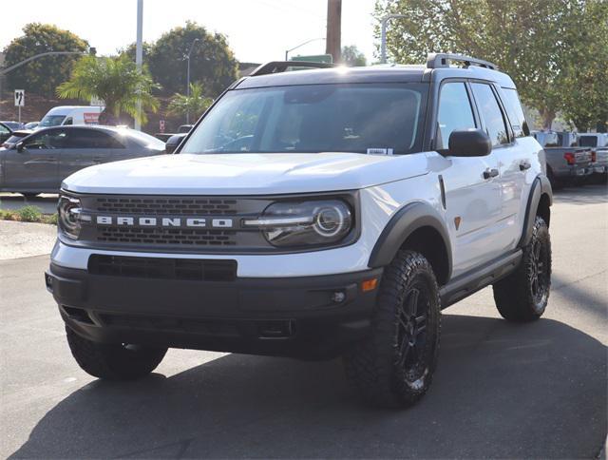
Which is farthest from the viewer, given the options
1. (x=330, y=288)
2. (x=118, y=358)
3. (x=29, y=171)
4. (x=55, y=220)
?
(x=29, y=171)

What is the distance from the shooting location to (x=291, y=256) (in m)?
4.23

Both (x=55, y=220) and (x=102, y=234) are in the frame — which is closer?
(x=102, y=234)

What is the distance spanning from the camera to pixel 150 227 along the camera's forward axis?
14.5 ft

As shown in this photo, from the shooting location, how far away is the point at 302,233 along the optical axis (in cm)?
427

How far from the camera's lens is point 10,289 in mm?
8820

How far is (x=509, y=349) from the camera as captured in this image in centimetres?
630

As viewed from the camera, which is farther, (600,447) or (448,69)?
(448,69)

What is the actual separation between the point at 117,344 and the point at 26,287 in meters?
4.04

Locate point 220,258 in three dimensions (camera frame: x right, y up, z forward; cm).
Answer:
(-38, -13, 426)

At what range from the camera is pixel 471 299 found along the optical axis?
8242mm

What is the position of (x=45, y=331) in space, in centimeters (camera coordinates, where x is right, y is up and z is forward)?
(-192, -75, 691)

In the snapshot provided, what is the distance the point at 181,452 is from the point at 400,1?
37972 millimetres

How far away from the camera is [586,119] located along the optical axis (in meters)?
58.4

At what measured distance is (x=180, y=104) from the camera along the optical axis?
70062mm

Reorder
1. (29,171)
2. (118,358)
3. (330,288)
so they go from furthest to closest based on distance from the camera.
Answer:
(29,171)
(118,358)
(330,288)

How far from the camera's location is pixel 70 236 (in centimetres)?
476

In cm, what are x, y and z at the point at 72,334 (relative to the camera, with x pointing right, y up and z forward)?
(-128, -58, 515)

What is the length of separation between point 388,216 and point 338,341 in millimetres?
690

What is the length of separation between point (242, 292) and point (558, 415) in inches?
71.0

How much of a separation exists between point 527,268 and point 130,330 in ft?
11.6

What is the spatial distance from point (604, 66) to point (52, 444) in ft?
131

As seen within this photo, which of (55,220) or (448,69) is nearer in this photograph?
(448,69)
